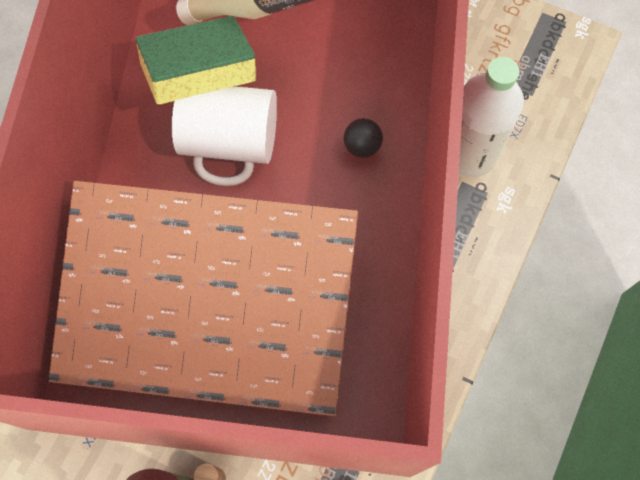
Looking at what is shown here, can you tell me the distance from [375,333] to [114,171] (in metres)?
0.359

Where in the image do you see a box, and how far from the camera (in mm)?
[204,297], 733 mm

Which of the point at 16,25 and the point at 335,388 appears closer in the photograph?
the point at 335,388

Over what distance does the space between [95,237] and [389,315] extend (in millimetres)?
319

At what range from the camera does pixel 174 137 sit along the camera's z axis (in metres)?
0.800

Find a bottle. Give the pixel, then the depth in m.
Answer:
[488,116], 0.751 m

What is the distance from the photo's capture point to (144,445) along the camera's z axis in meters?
0.769

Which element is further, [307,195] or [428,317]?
[307,195]

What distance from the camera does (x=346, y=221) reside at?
730mm

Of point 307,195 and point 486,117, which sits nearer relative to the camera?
point 486,117

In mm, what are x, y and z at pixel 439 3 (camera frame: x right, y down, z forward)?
(147, -292, 917)

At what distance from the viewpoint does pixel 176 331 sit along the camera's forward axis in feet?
2.404

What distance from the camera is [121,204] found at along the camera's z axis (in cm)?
74.2

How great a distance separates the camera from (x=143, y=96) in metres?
0.910

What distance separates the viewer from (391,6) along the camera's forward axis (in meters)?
0.952

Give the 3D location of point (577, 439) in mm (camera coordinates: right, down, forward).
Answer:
(499, 387, 1441)

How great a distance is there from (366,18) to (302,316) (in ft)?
1.395

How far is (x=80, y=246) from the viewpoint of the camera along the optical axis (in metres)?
0.742

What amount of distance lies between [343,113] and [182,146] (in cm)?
20.6
